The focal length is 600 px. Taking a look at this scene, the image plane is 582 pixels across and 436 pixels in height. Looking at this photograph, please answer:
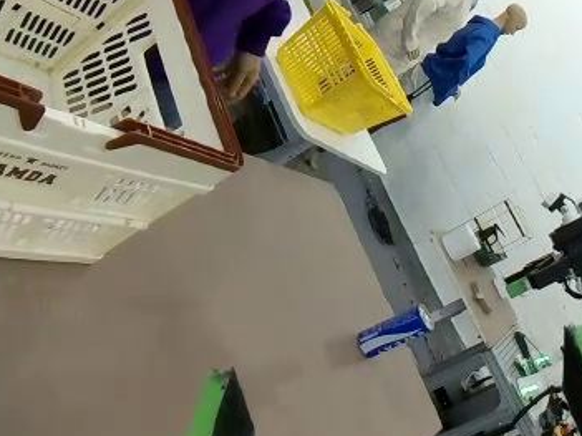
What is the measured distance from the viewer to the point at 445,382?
2.341 metres

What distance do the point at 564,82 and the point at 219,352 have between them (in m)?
3.460

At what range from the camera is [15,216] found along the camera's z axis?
415mm

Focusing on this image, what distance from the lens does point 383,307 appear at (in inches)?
45.39

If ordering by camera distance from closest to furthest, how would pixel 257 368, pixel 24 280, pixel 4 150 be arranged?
pixel 4 150 → pixel 24 280 → pixel 257 368

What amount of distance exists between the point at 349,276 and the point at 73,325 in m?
0.634

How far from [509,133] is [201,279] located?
3.318 metres

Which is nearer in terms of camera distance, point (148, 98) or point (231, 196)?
point (148, 98)

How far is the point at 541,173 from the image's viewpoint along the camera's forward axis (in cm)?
353.4

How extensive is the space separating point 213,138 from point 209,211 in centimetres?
33.0

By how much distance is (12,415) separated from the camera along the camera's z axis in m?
0.424

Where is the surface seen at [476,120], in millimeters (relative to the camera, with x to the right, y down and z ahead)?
(1195, -630, 3722)

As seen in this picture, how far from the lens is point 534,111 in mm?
3550

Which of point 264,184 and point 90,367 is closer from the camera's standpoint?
point 90,367

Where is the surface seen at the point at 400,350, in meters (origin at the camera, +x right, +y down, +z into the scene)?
(0.204, 0.255, 1.116)

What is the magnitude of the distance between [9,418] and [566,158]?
3644 mm

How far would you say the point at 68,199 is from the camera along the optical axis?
427 mm

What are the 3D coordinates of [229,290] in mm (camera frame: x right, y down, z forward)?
(-79, 93, 762)

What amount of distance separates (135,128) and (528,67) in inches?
144.31

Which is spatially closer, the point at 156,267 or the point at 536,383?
the point at 156,267

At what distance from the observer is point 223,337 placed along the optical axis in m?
0.698

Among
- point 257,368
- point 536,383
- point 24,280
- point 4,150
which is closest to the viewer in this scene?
point 4,150

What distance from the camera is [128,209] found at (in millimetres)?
486
